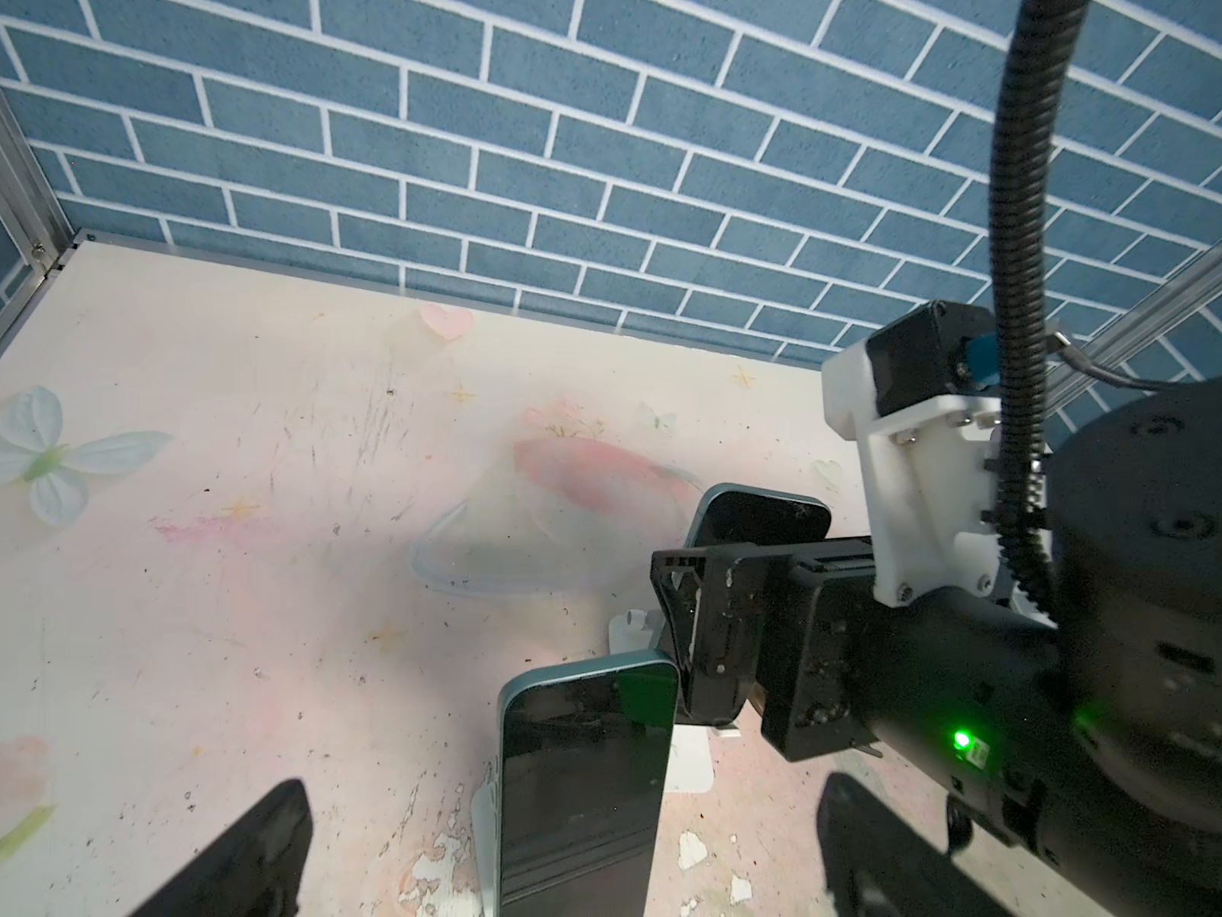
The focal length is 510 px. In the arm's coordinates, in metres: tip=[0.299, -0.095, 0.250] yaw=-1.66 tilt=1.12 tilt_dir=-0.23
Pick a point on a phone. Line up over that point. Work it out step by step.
Phone: at (587, 714)
Where the gripper would land: (443, 853)
Gap right in the picture ≈ 0.031 m
Gap up in the picture ≈ 0.032 m
Picture right, in the arm's axes = (cos(yaw), sin(yaw)) = (cos(-1.66), sin(-1.66)) = (-0.089, -0.996)
Picture up, in the arm's axes = (-sin(yaw), cos(yaw)) = (0.996, -0.089)
Move = gap right * picture right + gap up * picture up = 0.031 * (-0.089, -0.996) + 0.032 * (0.996, -0.089) = (0.029, -0.034) m
Goal = tip + move = (0.299, -0.095) + (0.029, -0.034) = (0.328, -0.129) m
Length of the move = sqrt(0.029^2 + (-0.034)^2) = 0.045 m
Lined up before moving (within 0.02 m)? 0.045 >= 0.02, so no
